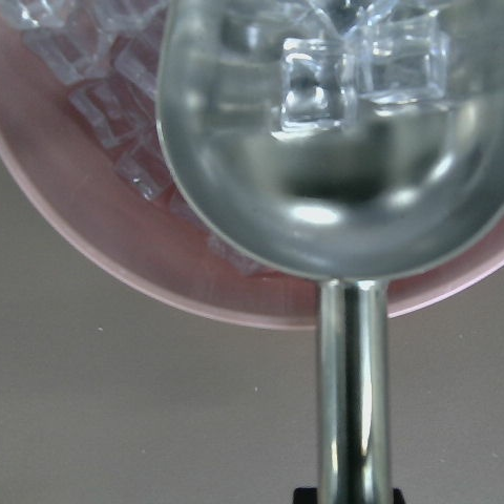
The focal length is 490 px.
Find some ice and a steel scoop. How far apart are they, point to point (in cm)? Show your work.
Ice: at (317, 67), depth ~ 14.1 cm
Steel scoop: at (361, 196), depth ~ 13.9 cm
Difference across the image ~ 4.0 cm
Depth difference = 14.1 - 13.9 = 0.2 cm
Distance = sqrt(difference across the image**2 + depth difference**2) = sqrt(4.0**2 + 0.2**2) = 4.0 cm
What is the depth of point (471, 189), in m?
0.138
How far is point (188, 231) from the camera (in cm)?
18.9
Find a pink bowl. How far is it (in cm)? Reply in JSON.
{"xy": [147, 247], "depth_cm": 16.8}
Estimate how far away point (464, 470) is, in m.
0.233
